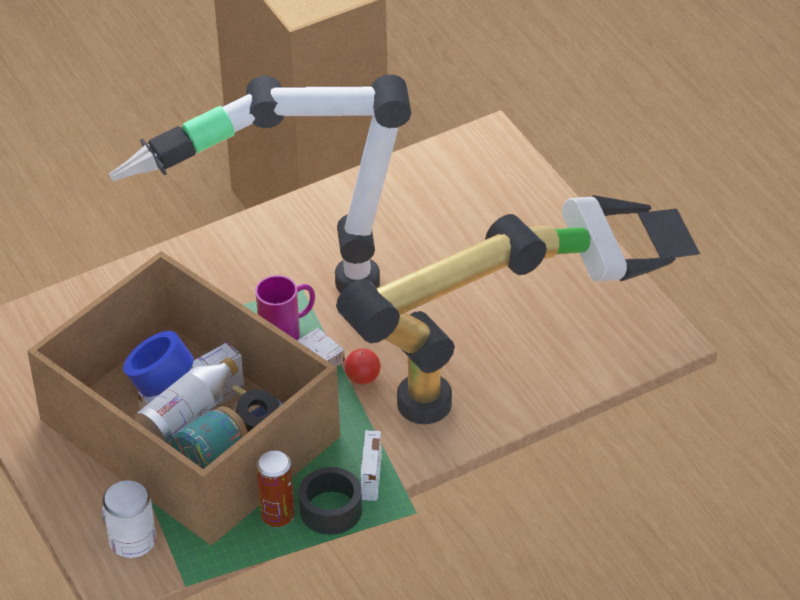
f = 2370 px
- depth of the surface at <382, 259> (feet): 13.7
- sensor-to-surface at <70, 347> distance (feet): 12.7
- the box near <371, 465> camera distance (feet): 12.4
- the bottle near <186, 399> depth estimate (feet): 12.3
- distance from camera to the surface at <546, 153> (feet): 18.9
